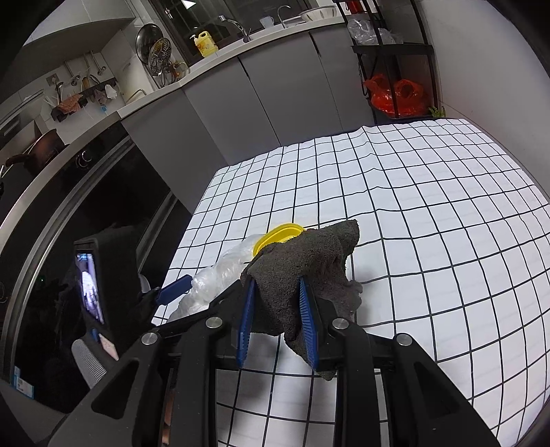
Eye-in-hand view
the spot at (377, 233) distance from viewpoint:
0.229 m.
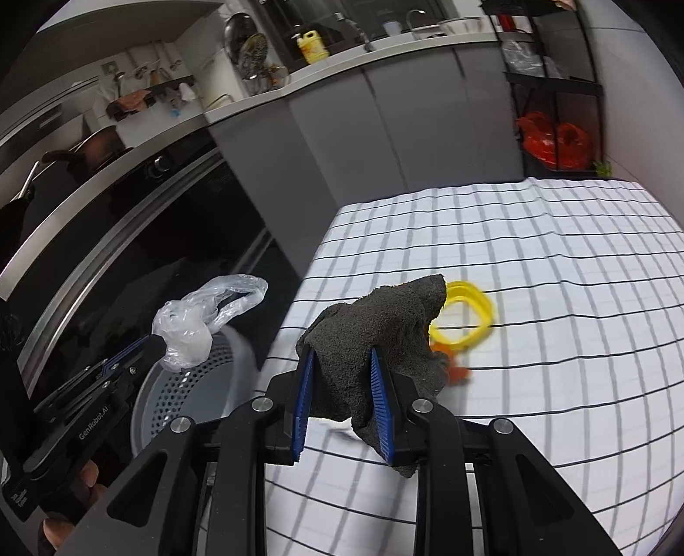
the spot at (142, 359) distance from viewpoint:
0.141 m.
